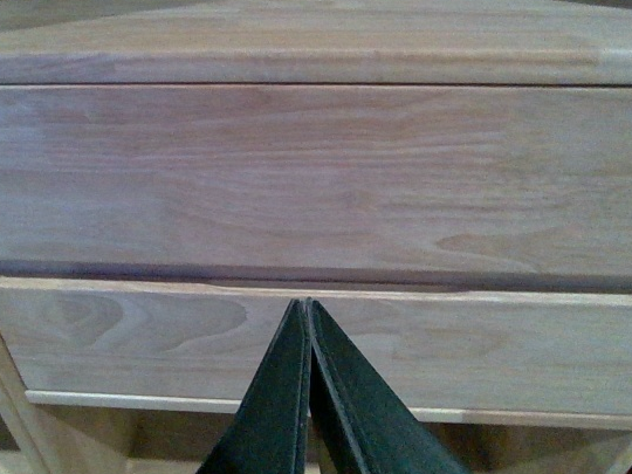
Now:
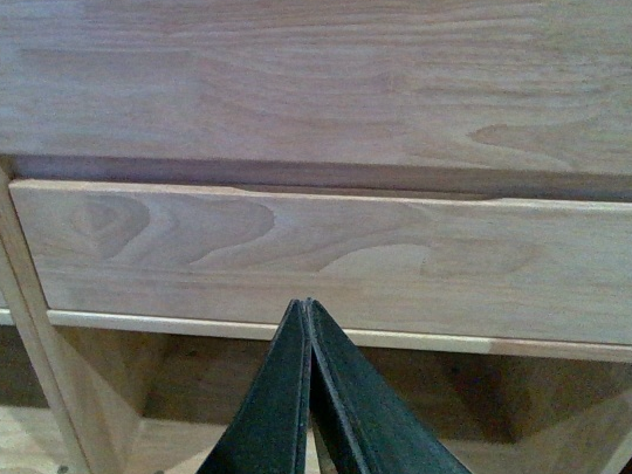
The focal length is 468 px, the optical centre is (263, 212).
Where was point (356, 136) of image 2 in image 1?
[324, 244]
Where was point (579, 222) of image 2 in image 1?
[545, 314]
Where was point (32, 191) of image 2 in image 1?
[2, 290]
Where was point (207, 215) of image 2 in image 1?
[180, 311]
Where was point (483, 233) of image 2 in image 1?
[452, 324]
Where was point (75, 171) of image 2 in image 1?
[45, 270]
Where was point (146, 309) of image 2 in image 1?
[124, 389]
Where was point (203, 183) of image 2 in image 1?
[174, 280]
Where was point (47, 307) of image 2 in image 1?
[25, 388]
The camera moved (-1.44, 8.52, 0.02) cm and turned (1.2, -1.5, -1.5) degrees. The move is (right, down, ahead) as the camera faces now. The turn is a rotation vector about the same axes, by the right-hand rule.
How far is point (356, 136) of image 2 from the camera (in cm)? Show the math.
Match in image 1: (324, 244)
Lens distortion: small
With the camera's turn undone = (324, 244) rotated by (-1.2, 1.5, 1.5) degrees = (336, 256)
Parallax in y = 256 - 136 = 120 px
Pixels from centre = 256 - 212 = 44 px
Depth = (focal length × move down - pixels from centre × move ahead) / parallax = (468 × 8.52 - 44 × 0.02) / 120 = (3987.36 - 0.88) / 120 = 3986.48 / 120 = 33.2 cm
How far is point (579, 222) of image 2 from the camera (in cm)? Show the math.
Match in image 1: (545, 314)
Lens distortion: small
With the camera's turn undone = (545, 314) rotated by (-1.2, 1.5, 1.5) degrees = (560, 334)
Parallax in y = 334 - 222 = 112 px
Pixels from centre = 334 - 212 = 122 px
Depth = (focal length × move down - pixels from centre × move ahead) / parallax = (468 × 8.52 - 122 × 0.02) / 112 = (3987.36 - 2.44) / 112 = 3984.92 / 112 = 35.6 cm
